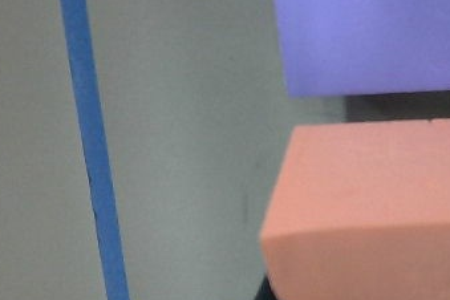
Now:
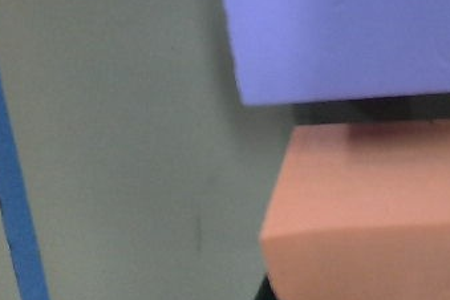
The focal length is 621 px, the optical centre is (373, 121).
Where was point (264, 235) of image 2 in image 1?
moved
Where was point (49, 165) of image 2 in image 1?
[130, 149]
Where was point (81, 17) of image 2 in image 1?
[162, 33]
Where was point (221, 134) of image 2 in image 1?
[266, 128]
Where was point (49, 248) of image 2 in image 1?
[126, 218]
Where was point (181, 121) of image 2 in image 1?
[235, 116]
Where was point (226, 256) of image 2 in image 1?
hidden
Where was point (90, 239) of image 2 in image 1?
[159, 211]
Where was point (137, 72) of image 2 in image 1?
[202, 76]
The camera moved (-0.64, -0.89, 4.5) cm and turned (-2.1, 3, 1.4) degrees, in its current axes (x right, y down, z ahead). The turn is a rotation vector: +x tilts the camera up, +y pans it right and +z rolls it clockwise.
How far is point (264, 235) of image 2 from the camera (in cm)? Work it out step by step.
Same point in image 1: it moved, so can't triangulate
Depth ≈ 11.6 cm
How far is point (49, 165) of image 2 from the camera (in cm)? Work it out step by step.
Same point in image 1: (130, 149)
Lens distortion: small
Without the rotation = (130, 149) rotated by (2.1, -3, -1.4) degrees = (92, 133)
Disparity in x = 92 − 49 = 43 px
Pixels from centre = 92 − 373 = -281 px
Depth = (focal length × move right − pixels from centre × move ahead) ÷ disparity = (621 × (-0.64) − (-281) × 4.5) ÷ 43 = (-397.44 − (-1264.5)) ÷ 43 = 867.06 ÷ 43 = 20.2 cm
